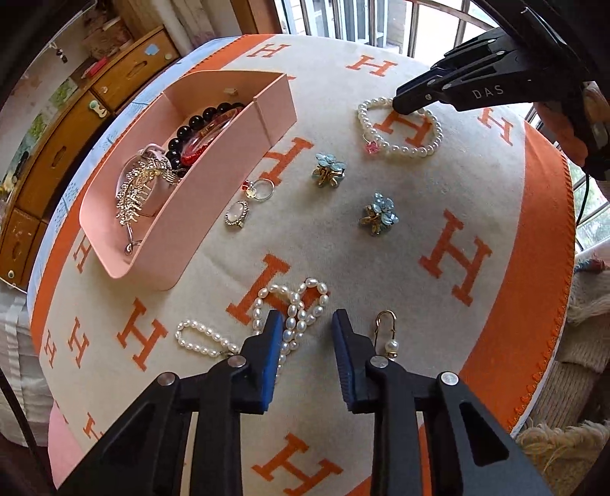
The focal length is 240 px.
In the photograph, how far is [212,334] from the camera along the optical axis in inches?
5.27

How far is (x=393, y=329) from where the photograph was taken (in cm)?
12.0

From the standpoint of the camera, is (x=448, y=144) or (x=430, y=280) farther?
(x=448, y=144)

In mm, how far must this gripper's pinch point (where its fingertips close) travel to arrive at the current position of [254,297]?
33

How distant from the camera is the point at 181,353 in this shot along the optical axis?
0.14 m

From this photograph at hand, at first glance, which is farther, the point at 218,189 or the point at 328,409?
the point at 218,189

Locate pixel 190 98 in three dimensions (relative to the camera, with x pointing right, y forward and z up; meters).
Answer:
(-0.118, 0.182, 0.168)

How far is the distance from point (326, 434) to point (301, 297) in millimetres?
87

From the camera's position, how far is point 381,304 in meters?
0.13

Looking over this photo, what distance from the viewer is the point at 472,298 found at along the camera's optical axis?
118mm

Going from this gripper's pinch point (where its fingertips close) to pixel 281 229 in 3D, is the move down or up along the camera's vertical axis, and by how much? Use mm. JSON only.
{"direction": "up", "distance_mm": 54}

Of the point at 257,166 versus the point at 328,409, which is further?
the point at 257,166

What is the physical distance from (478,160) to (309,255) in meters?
0.16

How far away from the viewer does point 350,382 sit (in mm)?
72

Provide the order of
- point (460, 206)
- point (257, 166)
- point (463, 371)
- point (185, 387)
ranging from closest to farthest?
point (185, 387) → point (463, 371) → point (460, 206) → point (257, 166)

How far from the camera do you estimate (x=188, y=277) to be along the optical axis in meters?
0.15

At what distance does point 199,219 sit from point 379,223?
114 millimetres

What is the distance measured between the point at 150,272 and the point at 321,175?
12.7 centimetres

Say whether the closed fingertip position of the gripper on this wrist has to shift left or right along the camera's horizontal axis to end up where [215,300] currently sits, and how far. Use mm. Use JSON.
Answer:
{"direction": "left", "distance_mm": 56}

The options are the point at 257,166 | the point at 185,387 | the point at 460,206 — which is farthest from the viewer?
the point at 257,166

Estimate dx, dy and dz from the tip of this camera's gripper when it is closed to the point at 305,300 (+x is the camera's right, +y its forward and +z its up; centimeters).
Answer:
(0.1, 0.3, 1.1)

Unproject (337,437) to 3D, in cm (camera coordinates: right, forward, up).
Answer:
(2.0, 10.9, -10.6)

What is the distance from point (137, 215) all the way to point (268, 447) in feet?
0.61

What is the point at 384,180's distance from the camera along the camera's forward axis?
14.7 centimetres

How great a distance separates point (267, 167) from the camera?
0.530 feet

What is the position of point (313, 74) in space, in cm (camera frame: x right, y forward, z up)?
(1.0, 19.3, 19.7)

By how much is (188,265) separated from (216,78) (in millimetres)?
168
